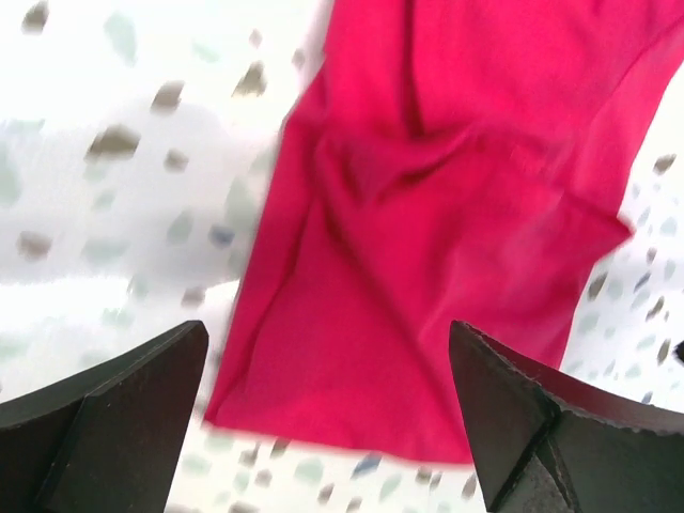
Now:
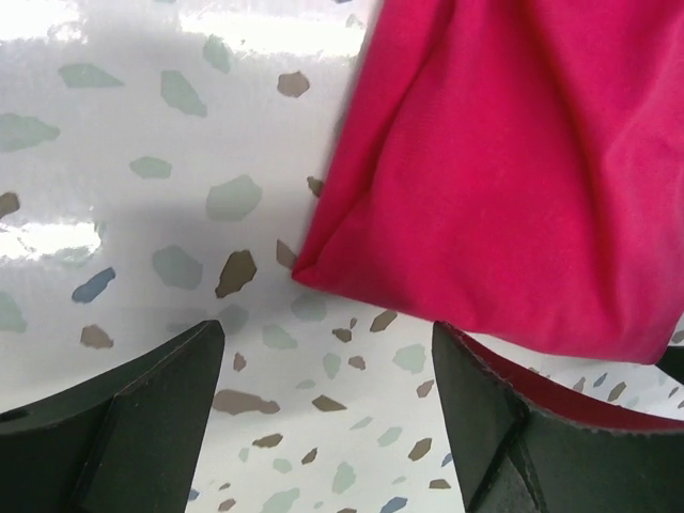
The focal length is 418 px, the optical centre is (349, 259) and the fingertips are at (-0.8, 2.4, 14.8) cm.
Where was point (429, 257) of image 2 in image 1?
[306, 401]
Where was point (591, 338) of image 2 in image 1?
[449, 449]
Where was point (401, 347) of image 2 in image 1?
[300, 461]
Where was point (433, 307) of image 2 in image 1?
[315, 436]
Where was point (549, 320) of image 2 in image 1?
[411, 439]
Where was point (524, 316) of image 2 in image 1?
[390, 438]
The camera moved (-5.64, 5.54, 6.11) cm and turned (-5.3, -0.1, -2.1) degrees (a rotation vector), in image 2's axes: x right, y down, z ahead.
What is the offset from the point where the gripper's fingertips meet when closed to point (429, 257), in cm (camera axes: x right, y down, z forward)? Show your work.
Match in image 1: (306, 401)
Lens distortion: small
Without the rotation = (306, 401) rotated by (5.3, 0.1, 2.1) degrees = (304, 357)
Shift in x = 304 - 429 = -125 px
Pixels from centre = 304 - 349 = -45 px
Depth = (focal length * move right - pixels from centre * move ahead) / shift = (418 * (-5.64) - (-45) * 6.11) / (-125) = (-2357.52 - (-274.95)) / (-125) = -2082.57 / (-125) = 16.7 cm
Right of the camera = (x - centre x) * depth / focal length = (429 - 349) * 16.7 / 418 = 3.2 cm
Down from the camera = (y - centre y) * depth / focal length = (257 - 259) * 16.7 / 418 = -0.1 cm
Offset = (right, down, depth) - fingertips = (3.2, -0.1, 16.7) - (-0.8, 2.4, 14.8) = (4.0, -2.5, 1.9) cm
Between the fingers? no
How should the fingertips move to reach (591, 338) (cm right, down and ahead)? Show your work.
Match in image 1: (449, 449)
Lens distortion: small
Without the rotation = (449, 449) rotated by (5.3, 0.1, 2.1) degrees = (440, 408)
Shift in x = 440 - 591 = -151 px
Pixels from centre = 440 - 349 = 91 px
Depth = (focal length * move right - pixels from centre * move ahead) / shift = (418 * (-5.64) - 91 * 6.11) / (-151) = (-2357.52 - 556.01) / (-151) = -2913.53 / (-151) = 19.3 cm
Right of the camera = (x - centre x) * depth / focal length = (591 - 349) * 19.3 / 418 = 11.2 cm
Down from the camera = (y - centre y) * depth / focal length = (338 - 259) * 19.3 / 418 = 3.6 cm
Offset = (right, down, depth) - fingertips = (11.2, 3.6, 19.3) - (-0.8, 2.4, 14.8) = (12.0, 1.2, 4.5) cm
Between the fingers? no
